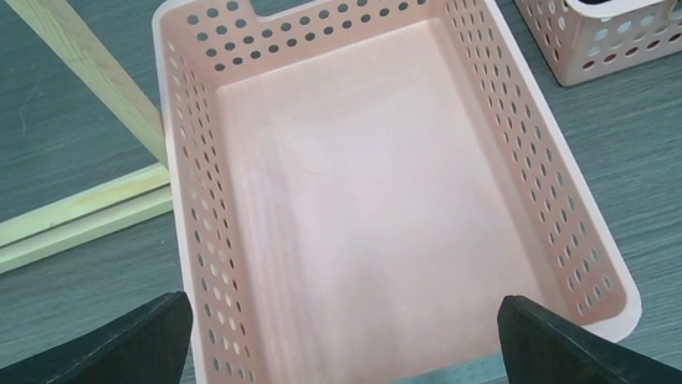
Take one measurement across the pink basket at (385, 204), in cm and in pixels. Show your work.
Physical size ≈ 20.8 cm
Edges: (178, 234), (551, 117)
Apparent size = √((551 − 178)² + (234 − 117)²) = 391 px
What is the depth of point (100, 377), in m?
0.10
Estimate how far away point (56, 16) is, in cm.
23.6
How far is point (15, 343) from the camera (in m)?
0.38
